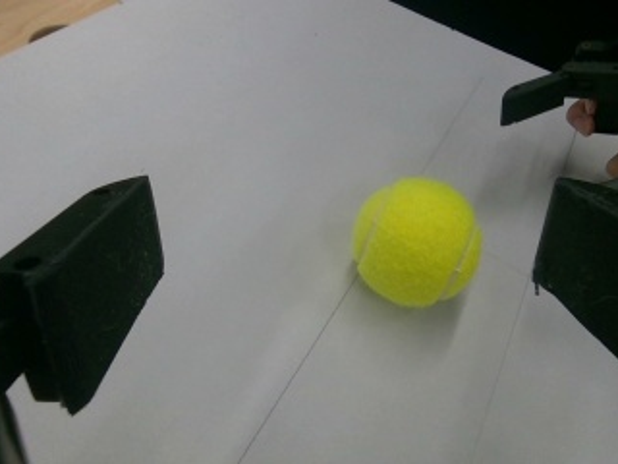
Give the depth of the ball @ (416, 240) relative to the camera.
191 millimetres
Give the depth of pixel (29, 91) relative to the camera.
286 millimetres
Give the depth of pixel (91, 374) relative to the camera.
72 millimetres
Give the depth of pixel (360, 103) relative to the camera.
337 millimetres
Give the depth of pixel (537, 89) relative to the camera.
257 millimetres
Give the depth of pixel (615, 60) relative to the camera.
248 millimetres
